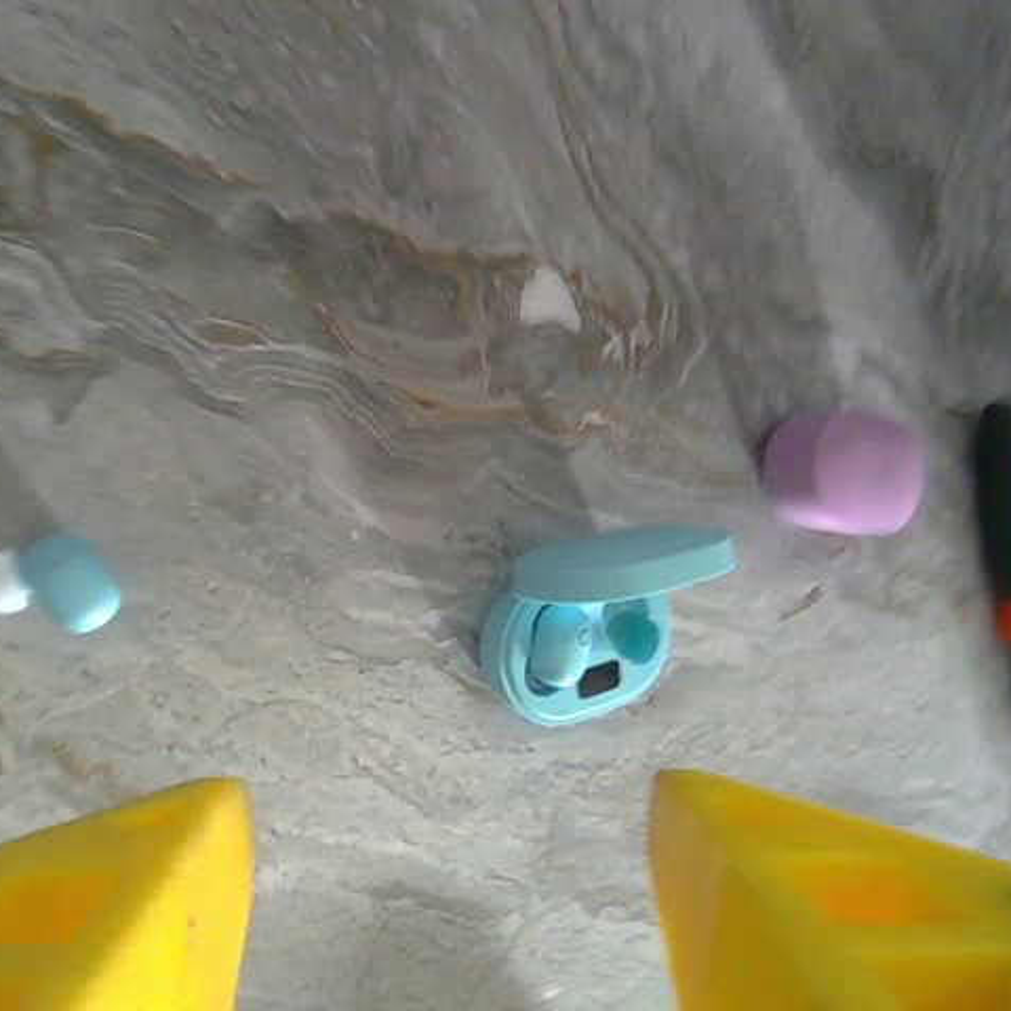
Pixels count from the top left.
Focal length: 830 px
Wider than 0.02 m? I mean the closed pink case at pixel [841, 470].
yes
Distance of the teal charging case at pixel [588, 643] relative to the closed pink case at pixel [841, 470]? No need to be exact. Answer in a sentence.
As the crow flies, the closed pink case at pixel [841, 470] to the teal charging case at pixel [588, 643] is 0.11 m.
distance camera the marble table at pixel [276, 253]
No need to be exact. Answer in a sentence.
In this image, the depth of the marble table is roughly 0.20 m.
